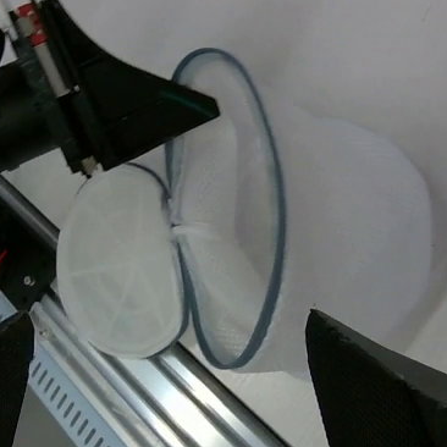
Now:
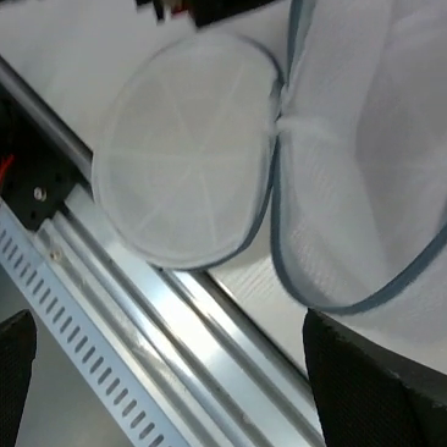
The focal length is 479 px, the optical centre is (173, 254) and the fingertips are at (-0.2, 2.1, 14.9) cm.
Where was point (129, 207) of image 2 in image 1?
[95, 313]
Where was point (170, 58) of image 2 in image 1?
[92, 189]
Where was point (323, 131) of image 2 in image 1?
[207, 233]
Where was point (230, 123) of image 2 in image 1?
[149, 231]
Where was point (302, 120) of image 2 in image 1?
[190, 226]
